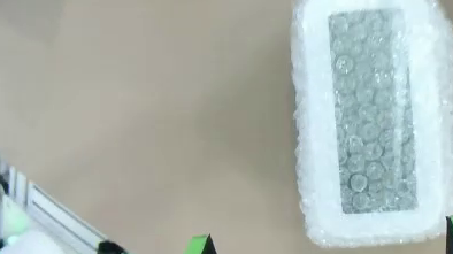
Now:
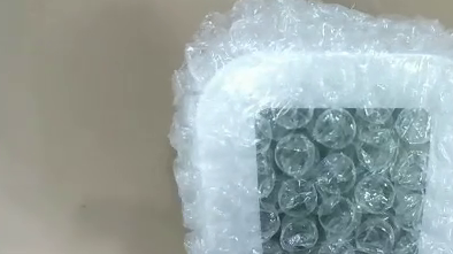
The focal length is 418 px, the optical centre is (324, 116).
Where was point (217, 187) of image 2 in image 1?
[301, 59]
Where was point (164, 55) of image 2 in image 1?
[276, 40]
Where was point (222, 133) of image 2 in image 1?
[302, 36]
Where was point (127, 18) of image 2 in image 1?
[255, 25]
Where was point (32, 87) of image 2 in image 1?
[201, 71]
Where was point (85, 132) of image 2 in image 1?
[233, 93]
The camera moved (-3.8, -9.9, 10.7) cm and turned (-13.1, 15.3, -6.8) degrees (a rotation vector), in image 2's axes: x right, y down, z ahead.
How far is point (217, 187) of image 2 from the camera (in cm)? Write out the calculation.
Match in image 1: (301, 59)
Lens distortion: small
Without the rotation = (301, 59) rotated by (13.1, -15.3, 6.8) degrees = (193, -59)
Parallax in y = -59 - 187 = -246 px
Pixels from centre = -59 - 116 = -175 px
Depth = (focal length * move down - pixels from centre * move ahead) / parallax = (418 * (-9.9) - (-175) * 10.7) / (-246) = (-4138.2 - (-1872.5)) / (-246) = -2265.7 / (-246) = 9.2 cm
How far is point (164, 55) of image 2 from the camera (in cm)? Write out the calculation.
Match in image 1: (276, 40)
Lens distortion: too large to triangulate
Estimated depth: about 13.6 cm
